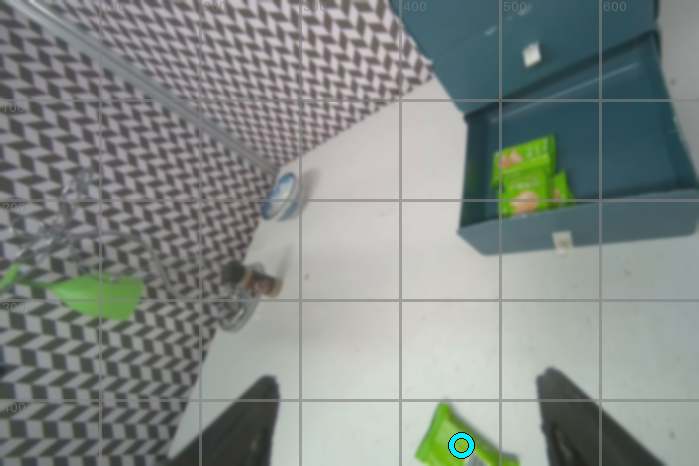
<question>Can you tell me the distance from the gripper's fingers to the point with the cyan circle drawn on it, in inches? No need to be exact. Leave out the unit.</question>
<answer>9</answer>
